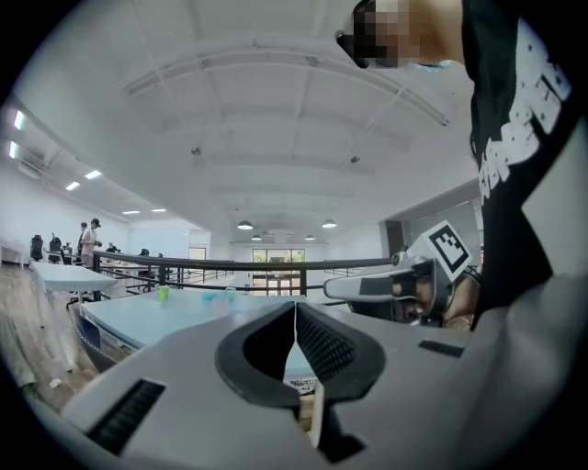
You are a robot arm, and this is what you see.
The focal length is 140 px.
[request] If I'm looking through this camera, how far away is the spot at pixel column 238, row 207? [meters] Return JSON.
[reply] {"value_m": 6.06}
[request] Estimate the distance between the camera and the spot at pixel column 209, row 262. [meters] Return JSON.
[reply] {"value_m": 1.16}
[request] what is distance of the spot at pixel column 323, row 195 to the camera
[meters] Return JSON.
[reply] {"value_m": 5.53}
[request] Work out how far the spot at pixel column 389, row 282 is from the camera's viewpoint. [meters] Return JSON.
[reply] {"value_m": 0.14}
